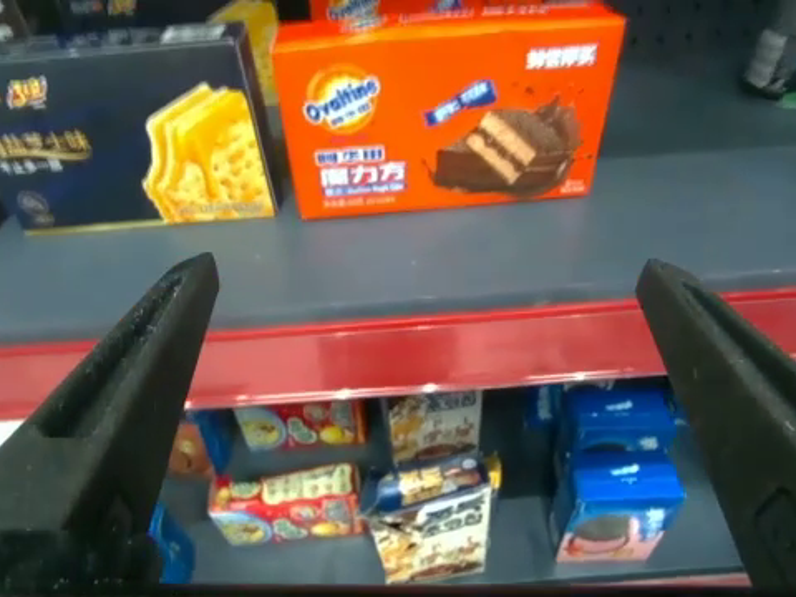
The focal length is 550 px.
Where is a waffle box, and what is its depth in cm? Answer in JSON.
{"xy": [110, 121], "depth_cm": 28.8}
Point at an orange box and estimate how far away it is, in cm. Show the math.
Pixel: (445, 105)
Edges: (284, 122), (610, 95)
Apparent size = √((610 - 284)² + (122 - 95)²) = 327 px
Actual size ≈ 17.4 cm
Depth = focal length · actual size / apparent size = 550 · 17.4 / 327 = 29.3 cm
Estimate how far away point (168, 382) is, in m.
0.10
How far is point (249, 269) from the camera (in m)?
0.30
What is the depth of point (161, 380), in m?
0.10
